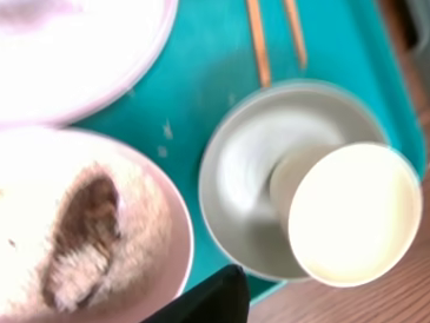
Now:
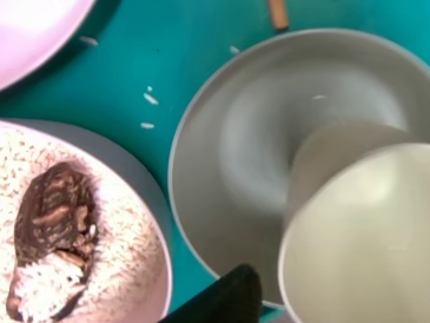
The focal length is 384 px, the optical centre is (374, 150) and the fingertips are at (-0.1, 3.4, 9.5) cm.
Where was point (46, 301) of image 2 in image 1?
[77, 288]
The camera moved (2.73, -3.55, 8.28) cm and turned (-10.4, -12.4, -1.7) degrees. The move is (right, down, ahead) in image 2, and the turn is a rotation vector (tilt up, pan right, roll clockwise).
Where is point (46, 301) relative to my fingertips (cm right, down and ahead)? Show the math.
In image 1: (77, 288)
Lens distortion: small
Without the rotation = (77, 288) rotated by (10.4, 12.4, 1.7) degrees = (199, 195)
Parallax in x = 199 - 46 = 153 px
Pixels from centre = 199 - 374 = -175 px
Depth = (focal length · move right - pixels from centre · move ahead) / parallax = (384 · 2.73 - (-175) · 8.28) / 153 = (1048.32 - (-1449)) / 153 = 2497.32 / 153 = 16.3 cm
Right of the camera ≈ -14.1 cm
Down from the camera ≈ 6.5 cm
From the fingertips = (right, down, depth) - fingertips = (-14.1, 6.5, 16.3) - (-0.1, 3.4, 9.5) = (-14.0, 3.1, 6.8) cm
Between the fingers? no
